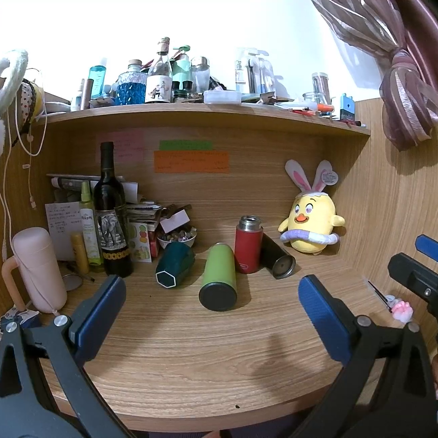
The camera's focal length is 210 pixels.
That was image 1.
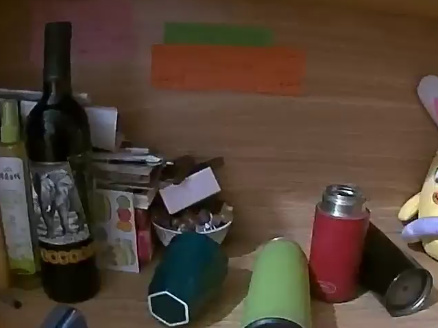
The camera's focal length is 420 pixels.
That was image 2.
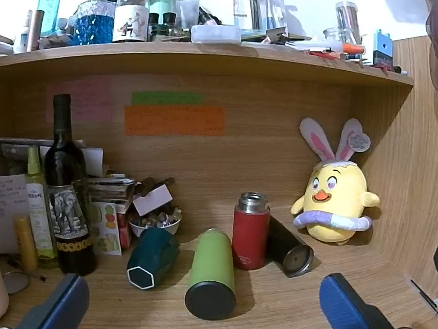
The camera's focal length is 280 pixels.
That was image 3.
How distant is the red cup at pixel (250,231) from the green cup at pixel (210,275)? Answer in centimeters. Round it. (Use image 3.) 13 cm.
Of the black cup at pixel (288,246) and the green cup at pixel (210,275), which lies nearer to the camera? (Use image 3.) The green cup.
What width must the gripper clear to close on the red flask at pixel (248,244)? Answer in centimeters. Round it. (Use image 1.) 6 cm.
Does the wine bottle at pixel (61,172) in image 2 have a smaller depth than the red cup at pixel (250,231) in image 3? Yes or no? Yes.
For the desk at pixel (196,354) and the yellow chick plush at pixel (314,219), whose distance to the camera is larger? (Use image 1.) The yellow chick plush.
